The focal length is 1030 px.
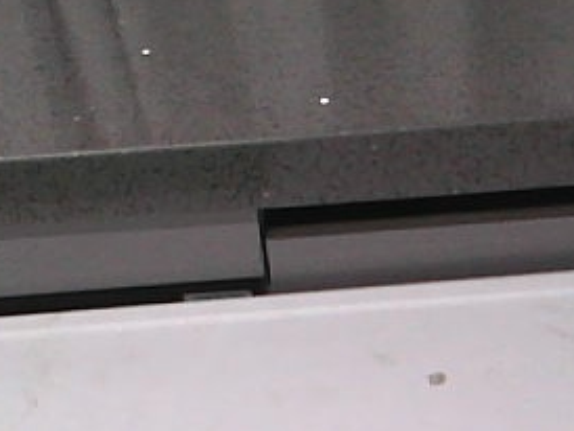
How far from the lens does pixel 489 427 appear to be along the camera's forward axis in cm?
46.2

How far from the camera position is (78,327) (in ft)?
1.881

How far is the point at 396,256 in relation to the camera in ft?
1.901

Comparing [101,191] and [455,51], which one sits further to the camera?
[455,51]

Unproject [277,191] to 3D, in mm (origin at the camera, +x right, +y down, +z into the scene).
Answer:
(-5, -13, 547)

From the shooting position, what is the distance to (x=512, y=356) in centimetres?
51.0

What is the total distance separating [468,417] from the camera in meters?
0.470

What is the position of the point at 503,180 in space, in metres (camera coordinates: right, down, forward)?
(0.114, -0.018, 0.543)

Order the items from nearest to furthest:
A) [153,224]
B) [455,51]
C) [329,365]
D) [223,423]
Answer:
1. [223,423]
2. [329,365]
3. [153,224]
4. [455,51]

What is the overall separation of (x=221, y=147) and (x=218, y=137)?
0.035 feet

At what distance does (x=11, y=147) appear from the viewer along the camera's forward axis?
0.556 meters

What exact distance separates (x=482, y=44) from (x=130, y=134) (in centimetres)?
22.9

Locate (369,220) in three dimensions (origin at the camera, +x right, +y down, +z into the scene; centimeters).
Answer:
(4.6, 0.3, 57.5)

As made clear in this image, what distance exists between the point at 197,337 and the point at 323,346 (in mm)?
70

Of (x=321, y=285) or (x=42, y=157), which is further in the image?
(x=321, y=285)

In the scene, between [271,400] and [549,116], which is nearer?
[271,400]

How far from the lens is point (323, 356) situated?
1.724 feet

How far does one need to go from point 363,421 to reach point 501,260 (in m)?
0.153

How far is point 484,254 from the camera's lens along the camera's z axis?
0.578 meters

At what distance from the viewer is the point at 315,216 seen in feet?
1.897

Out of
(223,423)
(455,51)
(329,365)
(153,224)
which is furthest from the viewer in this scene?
(455,51)

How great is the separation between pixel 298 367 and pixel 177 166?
0.122m

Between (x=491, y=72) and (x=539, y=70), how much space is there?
1.07 inches
